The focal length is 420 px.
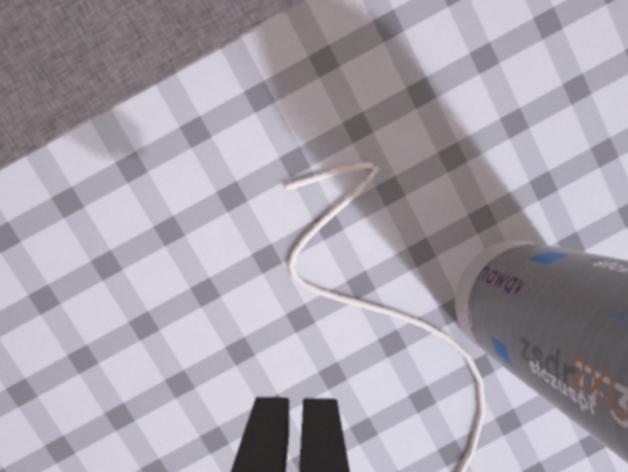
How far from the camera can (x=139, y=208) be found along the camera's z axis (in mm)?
202

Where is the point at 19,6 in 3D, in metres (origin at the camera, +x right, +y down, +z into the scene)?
(-0.582, -0.453, 0.828)

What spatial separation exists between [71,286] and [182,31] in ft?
2.62

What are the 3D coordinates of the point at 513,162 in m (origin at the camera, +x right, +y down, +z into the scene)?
(0.099, -0.037, 0.213)

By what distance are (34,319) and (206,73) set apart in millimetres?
145

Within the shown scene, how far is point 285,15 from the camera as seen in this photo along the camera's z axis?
19.8cm

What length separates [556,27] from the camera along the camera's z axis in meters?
0.21

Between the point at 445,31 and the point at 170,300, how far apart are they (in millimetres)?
186

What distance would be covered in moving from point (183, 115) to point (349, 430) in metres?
0.18

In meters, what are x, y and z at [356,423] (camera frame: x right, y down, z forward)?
(0.022, 0.098, 0.220)

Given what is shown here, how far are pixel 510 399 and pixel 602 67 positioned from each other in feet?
0.57

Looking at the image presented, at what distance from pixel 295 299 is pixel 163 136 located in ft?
0.33

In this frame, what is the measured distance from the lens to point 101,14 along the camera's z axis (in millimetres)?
841

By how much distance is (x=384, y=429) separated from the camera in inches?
8.73

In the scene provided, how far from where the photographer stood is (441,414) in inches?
8.79

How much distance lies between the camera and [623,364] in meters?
0.11

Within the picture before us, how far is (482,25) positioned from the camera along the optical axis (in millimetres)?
206

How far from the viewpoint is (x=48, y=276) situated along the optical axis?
0.20 metres
